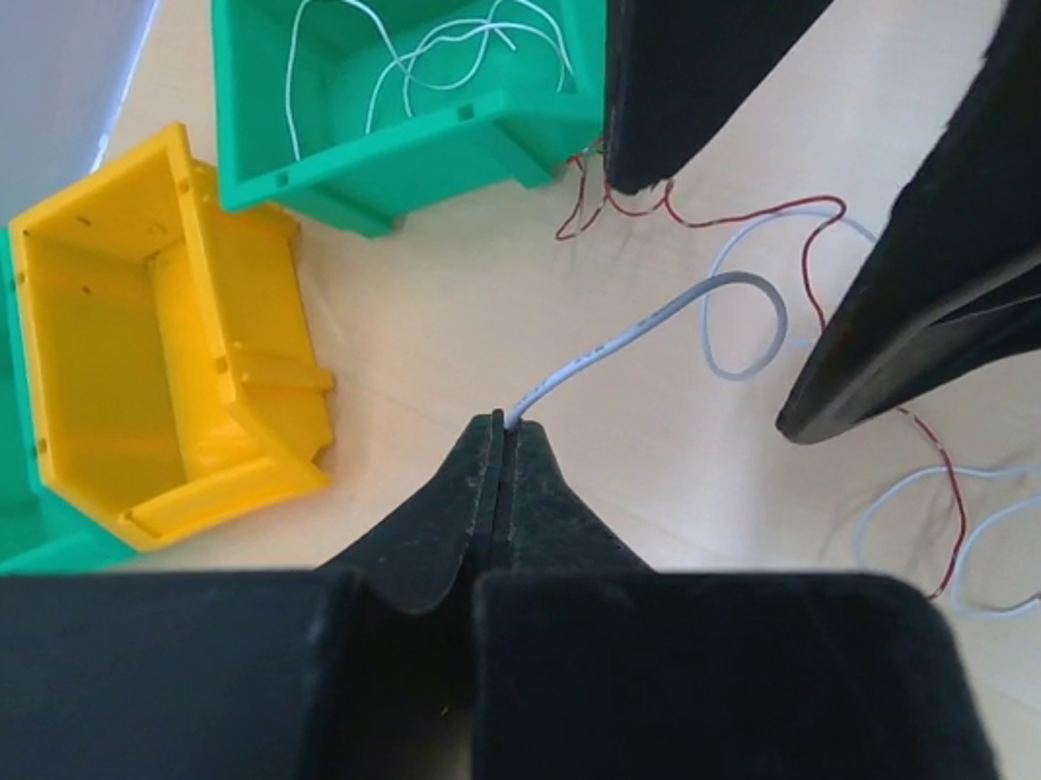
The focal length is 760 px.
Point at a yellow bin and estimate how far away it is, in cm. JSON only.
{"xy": [179, 386], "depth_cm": 42.8}
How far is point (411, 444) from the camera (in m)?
0.372
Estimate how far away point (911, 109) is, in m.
0.302
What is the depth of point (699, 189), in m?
0.332
